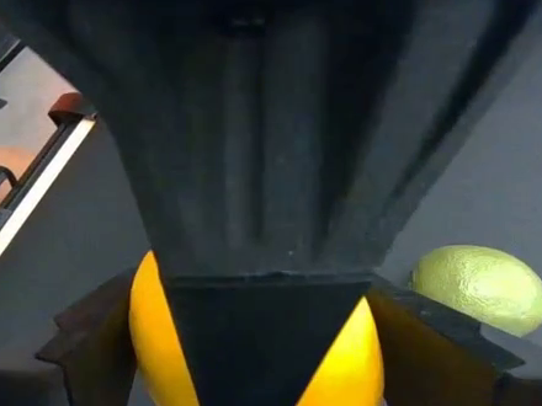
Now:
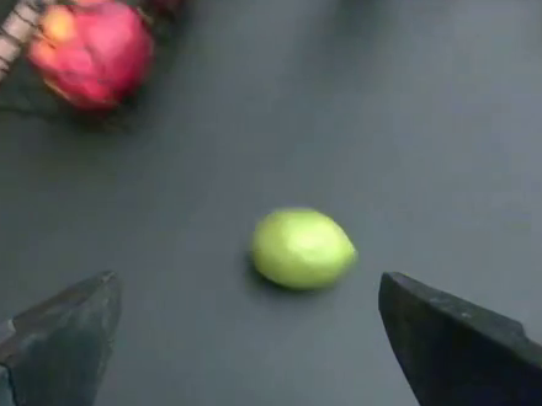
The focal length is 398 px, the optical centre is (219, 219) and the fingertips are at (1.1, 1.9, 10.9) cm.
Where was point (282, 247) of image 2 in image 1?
[456, 291]
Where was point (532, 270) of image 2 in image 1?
out of view
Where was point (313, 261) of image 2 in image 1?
[498, 311]
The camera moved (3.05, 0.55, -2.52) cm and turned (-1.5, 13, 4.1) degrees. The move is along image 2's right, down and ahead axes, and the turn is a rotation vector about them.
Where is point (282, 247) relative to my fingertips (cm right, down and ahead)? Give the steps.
In image 1: (456, 291)
Lens distortion: small
Without the rotation = (456, 291) rotated by (1.5, -13, -4.1) degrees = (350, 261)
Shift in x = 350 - 282 = 68 px
Pixels from centre = 350 - 219 = 131 px
Depth = (focal length * move right - pixels from centre * move ahead) / shift = (398 * 3.05 - 131 * (-2.52)) / 68 = (1213.9 - (-330.12)) / 68 = 1544.02 / 68 = 22.7 cm
Right of the camera = (x - centre x) * depth / focal length = (282 - 219) * 22.7 / 398 = 3.6 cm
Down from the camera = (y - centre y) * depth / focal length = (247 - 219) * 22.7 / 398 = 1.6 cm
Offset = (right, down, depth) - fingertips = (3.6, 1.6, 22.7) - (1.1, 1.9, 10.9) = (2.5, -0.3, 11.8) cm
Is that point where the fingertips would close? no
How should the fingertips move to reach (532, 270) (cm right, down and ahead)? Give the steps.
In image 1: out of view, so can't triangulate
Estimated depth ~ 25.3 cm
Right of the camera ~ 20.2 cm
Down from the camera ~ 3.3 cm
Offset = (right, down, depth) - fingertips = (20.2, 3.3, 25.3) - (1.1, 1.9, 10.9) = (19.1, 1.4, 14.4) cm
Is that point where the fingertips would close? no
